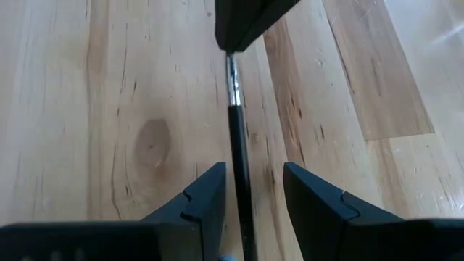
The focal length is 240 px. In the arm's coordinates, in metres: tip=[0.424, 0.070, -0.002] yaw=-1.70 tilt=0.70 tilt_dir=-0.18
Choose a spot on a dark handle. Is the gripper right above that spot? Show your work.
Dark handle: pixel (237, 151)
Spot straight below the gripper: (257, 172)
Offset right in the picture ≈ -0.011 m
Offset up in the picture ≈ 0.005 m
Picture right, in the arm's axes = (cos(yaw), sin(yaw)) = (cos(-1.70), sin(-1.70)) = (-0.129, -0.992)
Picture up, in the arm's axes = (-sin(yaw), cos(yaw)) = (0.992, -0.129)
Move = offset right × picture right + offset up × picture up = -0.011 × (-0.129, -0.992) + 0.005 × (0.992, -0.129) = (0.006, 0.010) m
Goal = tip + move = (0.424, 0.070) + (0.006, 0.010) = (0.430, 0.080) m
Distance to move = √(0.006² + 0.010²) = 0.012 m
Lined up (within 0.02 m)? 0.012 < 0.02, so yes
